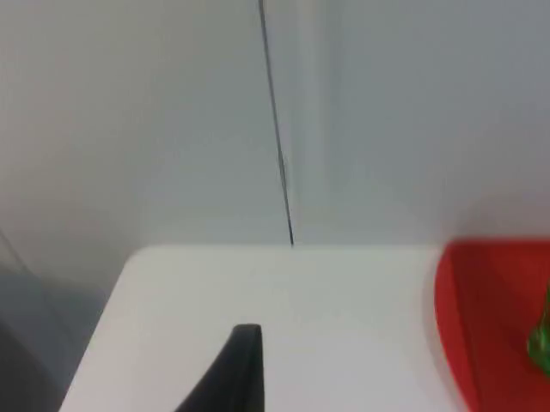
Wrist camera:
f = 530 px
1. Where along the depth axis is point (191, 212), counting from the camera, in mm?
About 627 millimetres from the camera.
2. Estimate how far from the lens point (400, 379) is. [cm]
That's 50.8 centimetres.
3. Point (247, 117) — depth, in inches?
About 20.7 inches.
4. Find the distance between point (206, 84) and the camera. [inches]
19.8 inches, roughly.
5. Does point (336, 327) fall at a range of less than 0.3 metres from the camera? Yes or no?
no
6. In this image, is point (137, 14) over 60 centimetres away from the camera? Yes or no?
no
